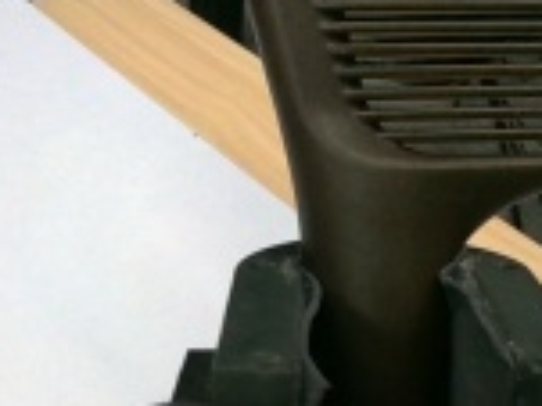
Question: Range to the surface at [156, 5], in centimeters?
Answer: The distance from the camera to the surface at [156, 5] is 54.3 centimeters.

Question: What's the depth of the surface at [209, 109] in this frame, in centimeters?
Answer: Relative to the camera, the surface at [209, 109] sits at a depth of 45.3 centimeters.

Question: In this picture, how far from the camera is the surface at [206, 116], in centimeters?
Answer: The distance between the lens and the surface at [206, 116] is 44.8 centimeters.

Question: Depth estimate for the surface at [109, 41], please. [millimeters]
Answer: Relative to the camera, the surface at [109, 41] sits at a depth of 503 millimeters.

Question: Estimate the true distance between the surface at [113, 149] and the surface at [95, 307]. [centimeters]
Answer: The distance of the surface at [113, 149] from the surface at [95, 307] is about 10.4 centimeters.

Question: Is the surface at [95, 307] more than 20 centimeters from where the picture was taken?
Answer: yes

